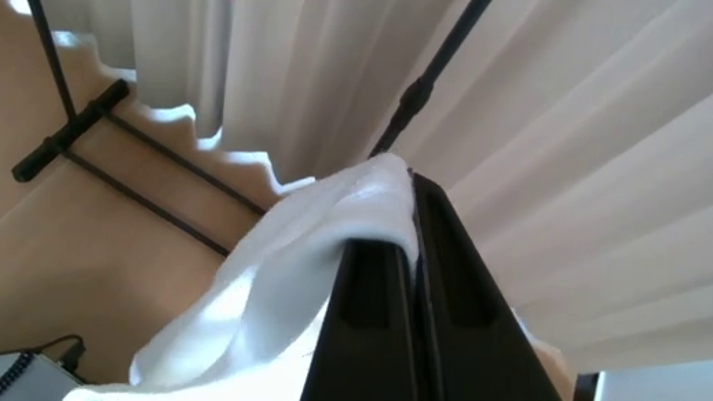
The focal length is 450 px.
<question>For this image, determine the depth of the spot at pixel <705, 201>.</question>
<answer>Roughly 30.3 in.</answer>
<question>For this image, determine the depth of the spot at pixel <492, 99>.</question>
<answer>Roughly 34.2 in.</answer>
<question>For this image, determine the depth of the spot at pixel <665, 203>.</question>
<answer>Roughly 32.2 in.</answer>
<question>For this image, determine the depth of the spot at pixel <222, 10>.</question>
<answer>Roughly 38.5 in.</answer>
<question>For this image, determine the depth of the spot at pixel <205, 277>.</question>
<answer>Roughly 49.1 in.</answer>
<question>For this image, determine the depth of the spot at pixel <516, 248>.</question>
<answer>Roughly 45.0 in.</answer>
